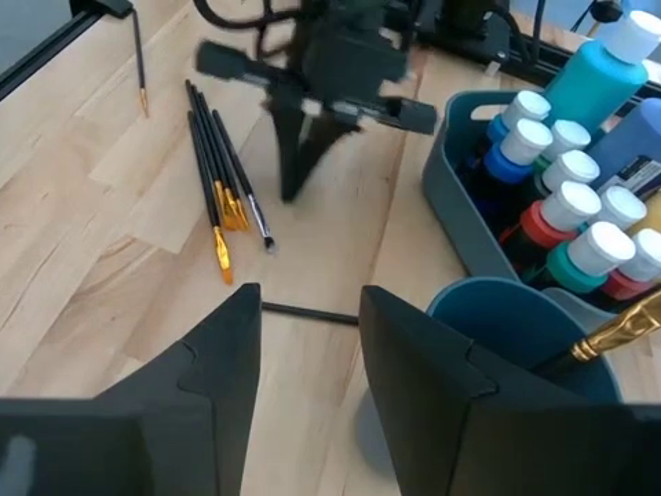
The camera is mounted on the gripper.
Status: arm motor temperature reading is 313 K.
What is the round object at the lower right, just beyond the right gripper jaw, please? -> A blue-grey cup
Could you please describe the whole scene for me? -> A wrist or gripper camera looks down at a light wooden table, with dark gripper jaws in the foreground and another dark gripper blurred near the top. Several thin black paintbrushes lie on the wood. On the right, there is a container of paint bottles with white caps and a round blue-grey cup with a brush in it.
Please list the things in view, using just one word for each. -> paintbrushes, bottles, caps, bin, cup, table, grippers, cable
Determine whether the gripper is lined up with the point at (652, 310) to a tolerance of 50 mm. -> no
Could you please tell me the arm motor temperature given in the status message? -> The arm motor temperature is 313 K.
